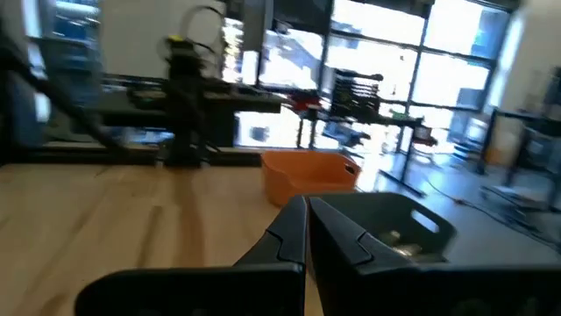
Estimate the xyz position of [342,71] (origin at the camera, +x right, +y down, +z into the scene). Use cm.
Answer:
(46.8, -71.8, 236.6)

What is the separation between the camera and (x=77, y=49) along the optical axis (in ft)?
6.461

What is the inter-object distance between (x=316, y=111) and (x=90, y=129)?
2.022m

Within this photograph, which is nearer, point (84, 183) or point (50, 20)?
point (84, 183)

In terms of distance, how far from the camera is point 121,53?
278.0cm

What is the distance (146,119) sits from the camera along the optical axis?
101.4 cm

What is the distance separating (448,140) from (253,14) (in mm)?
4475

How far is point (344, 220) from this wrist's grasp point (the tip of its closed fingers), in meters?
0.029

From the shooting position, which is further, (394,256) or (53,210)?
(53,210)

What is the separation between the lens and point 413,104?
4.317 metres

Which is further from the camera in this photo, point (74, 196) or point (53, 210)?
point (74, 196)

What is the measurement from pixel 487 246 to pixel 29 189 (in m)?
2.737

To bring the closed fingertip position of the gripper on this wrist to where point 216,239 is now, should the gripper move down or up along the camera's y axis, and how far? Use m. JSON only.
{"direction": "down", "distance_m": 0.107}

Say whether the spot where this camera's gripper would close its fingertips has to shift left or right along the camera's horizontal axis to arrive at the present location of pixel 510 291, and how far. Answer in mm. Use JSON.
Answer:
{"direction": "right", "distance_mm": 18}

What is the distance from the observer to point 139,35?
109.34 inches

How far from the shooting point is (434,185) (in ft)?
11.185

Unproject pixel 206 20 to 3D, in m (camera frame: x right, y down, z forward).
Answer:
(-0.822, -1.412, 2.910)

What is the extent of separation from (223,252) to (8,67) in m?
0.583

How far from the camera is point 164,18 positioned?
110.06 inches

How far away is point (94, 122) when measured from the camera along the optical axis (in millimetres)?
648

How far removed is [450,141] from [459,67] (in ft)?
3.867

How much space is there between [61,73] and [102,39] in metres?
0.874

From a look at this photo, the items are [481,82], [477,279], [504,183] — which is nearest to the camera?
[477,279]

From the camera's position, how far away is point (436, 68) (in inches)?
167.52

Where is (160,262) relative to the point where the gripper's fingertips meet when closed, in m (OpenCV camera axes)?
(-0.175, 0.119, 0.261)

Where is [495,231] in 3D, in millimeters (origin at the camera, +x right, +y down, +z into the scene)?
(1836, 643, 2465)

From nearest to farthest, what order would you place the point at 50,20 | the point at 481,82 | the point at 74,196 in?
the point at 74,196 → the point at 50,20 → the point at 481,82
